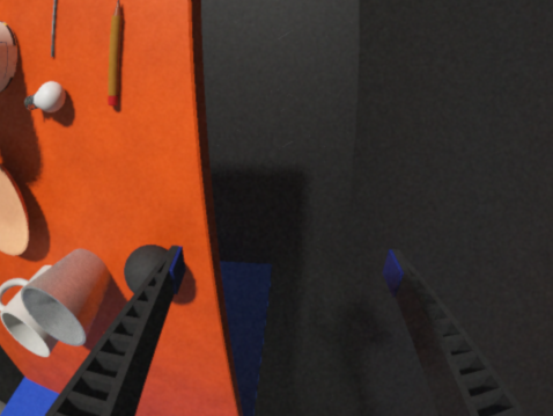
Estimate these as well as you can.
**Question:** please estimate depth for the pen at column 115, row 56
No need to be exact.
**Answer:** 8 inches

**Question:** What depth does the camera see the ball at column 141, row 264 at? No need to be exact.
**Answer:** 9 inches

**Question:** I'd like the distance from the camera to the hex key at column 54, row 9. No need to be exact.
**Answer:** 7 inches

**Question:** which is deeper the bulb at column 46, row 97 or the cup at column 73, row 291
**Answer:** the cup

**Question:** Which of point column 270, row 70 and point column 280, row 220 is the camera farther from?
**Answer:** point column 280, row 220

